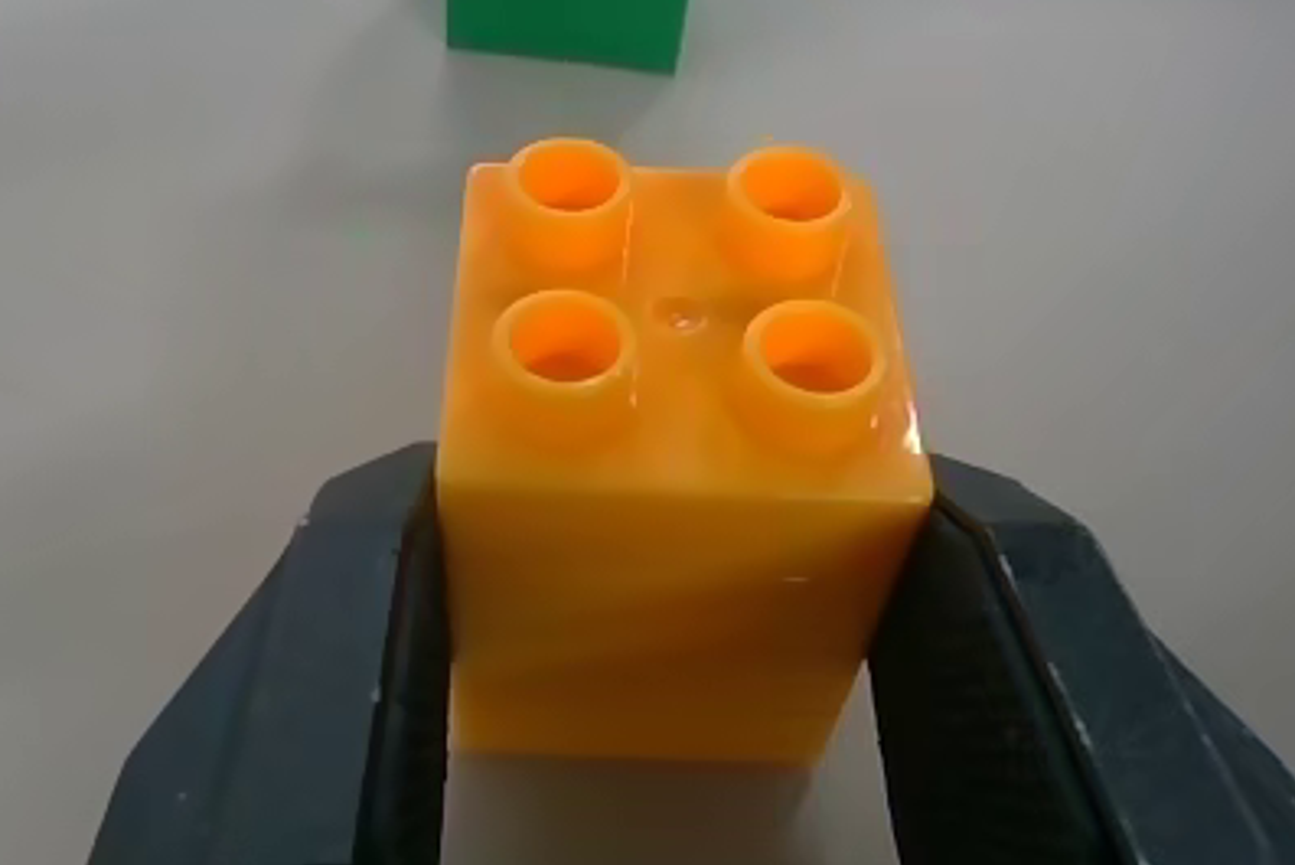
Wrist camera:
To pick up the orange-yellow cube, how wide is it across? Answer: About 3 cm
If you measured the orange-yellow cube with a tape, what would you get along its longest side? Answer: About 5 cm
